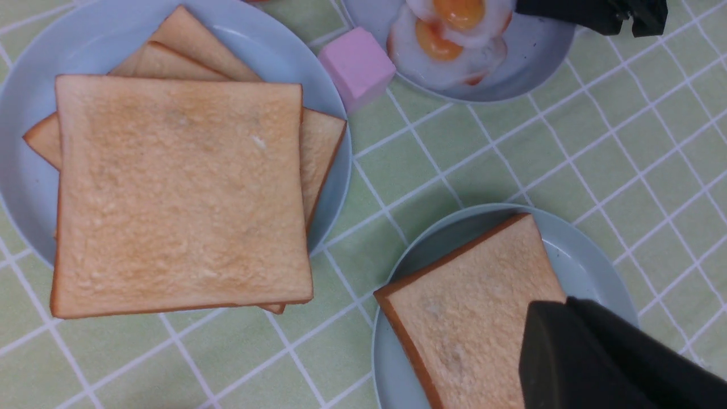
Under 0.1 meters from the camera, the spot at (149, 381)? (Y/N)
N.
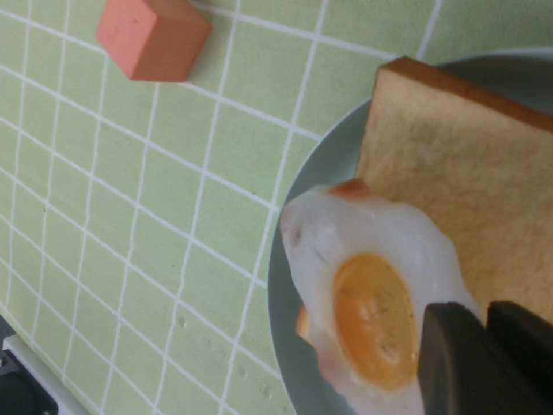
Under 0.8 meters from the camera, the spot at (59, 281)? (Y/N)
Y.
